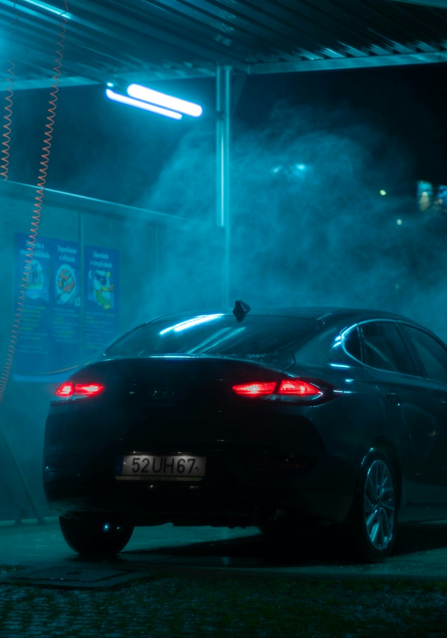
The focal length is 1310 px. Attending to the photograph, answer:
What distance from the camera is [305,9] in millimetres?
11293

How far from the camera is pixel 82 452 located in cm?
709

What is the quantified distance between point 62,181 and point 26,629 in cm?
1546

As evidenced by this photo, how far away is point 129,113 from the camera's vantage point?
21044 millimetres

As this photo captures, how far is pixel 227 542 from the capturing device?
8739 mm

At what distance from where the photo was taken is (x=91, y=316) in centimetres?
1167

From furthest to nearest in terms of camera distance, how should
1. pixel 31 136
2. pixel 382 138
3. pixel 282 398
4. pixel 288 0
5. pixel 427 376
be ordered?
1. pixel 382 138
2. pixel 31 136
3. pixel 288 0
4. pixel 427 376
5. pixel 282 398

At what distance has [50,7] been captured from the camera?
37.3ft

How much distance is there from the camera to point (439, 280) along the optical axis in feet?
136

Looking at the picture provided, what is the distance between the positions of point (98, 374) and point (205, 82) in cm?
1469

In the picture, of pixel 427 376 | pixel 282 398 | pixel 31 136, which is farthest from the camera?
pixel 31 136

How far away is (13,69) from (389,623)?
9.70 meters

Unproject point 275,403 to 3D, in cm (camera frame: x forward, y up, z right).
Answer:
(675, -44, 27)

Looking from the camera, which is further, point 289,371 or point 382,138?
point 382,138

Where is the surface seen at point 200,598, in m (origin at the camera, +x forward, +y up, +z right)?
(5.87, -1.25, -0.10)

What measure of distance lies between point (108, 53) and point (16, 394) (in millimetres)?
3923

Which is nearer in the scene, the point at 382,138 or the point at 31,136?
the point at 31,136

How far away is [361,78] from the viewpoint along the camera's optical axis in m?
34.7

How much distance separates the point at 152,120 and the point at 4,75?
784cm

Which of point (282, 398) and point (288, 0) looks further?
point (288, 0)

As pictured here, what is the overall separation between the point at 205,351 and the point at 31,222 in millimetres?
4194

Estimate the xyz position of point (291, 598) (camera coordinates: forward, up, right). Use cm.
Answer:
(585, -125, 30)

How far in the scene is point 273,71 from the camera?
13072mm
